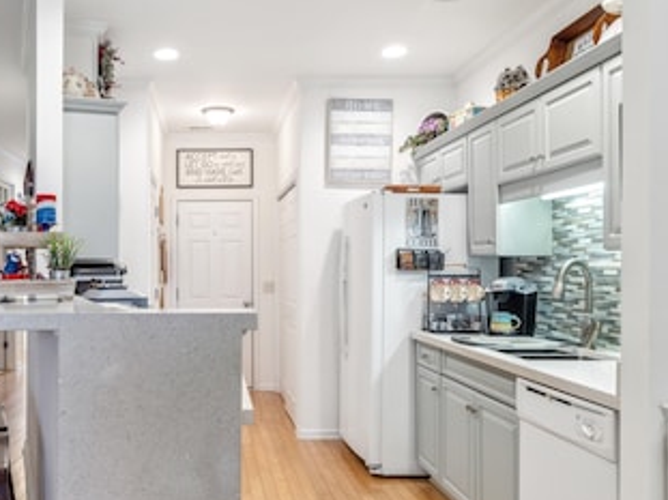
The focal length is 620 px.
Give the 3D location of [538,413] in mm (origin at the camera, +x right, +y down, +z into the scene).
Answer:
(764, 642, 2616)

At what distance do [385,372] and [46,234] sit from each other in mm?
2586

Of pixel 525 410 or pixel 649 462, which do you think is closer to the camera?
pixel 649 462

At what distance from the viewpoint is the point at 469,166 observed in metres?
4.05

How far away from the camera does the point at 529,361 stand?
2874 mm

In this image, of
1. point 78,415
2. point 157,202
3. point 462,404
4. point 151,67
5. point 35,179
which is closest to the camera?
point 78,415

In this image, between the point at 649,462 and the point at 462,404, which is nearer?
the point at 649,462

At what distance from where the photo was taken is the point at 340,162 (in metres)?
4.97

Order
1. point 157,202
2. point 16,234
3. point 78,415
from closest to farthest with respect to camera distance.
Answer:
1. point 78,415
2. point 16,234
3. point 157,202

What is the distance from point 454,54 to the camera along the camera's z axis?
460cm

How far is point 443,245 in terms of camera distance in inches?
164

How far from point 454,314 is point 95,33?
2793 millimetres

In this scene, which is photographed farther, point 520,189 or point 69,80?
point 520,189

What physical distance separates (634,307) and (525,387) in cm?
83

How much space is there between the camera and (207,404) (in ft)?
4.46

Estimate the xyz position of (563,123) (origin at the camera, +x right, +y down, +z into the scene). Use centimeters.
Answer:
(101, -57, 311)

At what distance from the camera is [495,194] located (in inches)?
148

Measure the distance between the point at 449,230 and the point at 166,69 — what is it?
7.60ft

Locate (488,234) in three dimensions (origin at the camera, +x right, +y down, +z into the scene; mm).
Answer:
(852, -83, 3856)

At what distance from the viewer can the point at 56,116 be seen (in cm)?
274

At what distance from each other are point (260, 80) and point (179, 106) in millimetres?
977

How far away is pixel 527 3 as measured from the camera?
12.4 ft

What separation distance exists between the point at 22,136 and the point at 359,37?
4.72 m
